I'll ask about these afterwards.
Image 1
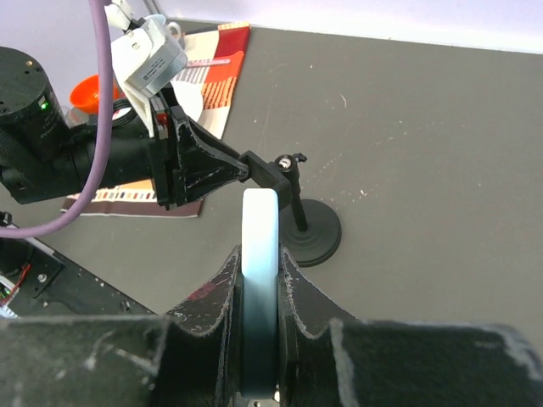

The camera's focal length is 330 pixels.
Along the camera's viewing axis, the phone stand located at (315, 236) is 49.7 centimeters out.
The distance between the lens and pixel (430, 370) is 3.1 centimeters.
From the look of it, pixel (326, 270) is 48.5 centimeters from the camera.
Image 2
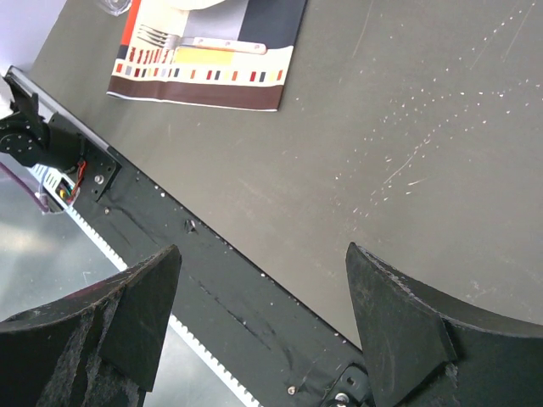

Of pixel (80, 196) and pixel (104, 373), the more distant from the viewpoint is pixel (80, 196).
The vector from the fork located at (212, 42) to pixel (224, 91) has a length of 8.0 centimeters.
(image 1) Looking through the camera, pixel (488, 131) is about 54.5 centimeters away.
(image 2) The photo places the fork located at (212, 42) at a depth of 46.5 centimeters.
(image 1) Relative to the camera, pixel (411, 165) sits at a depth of 54.4 centimeters.
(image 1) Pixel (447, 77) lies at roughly 62.7 centimeters from the camera.
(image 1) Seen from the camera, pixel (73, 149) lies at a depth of 25.0 centimeters.
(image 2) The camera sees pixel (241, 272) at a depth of 39.5 centimeters.
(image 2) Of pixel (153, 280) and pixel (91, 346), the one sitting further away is pixel (153, 280).
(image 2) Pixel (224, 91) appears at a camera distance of 44.7 centimeters.
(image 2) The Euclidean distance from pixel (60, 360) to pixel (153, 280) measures 5.0 centimeters.
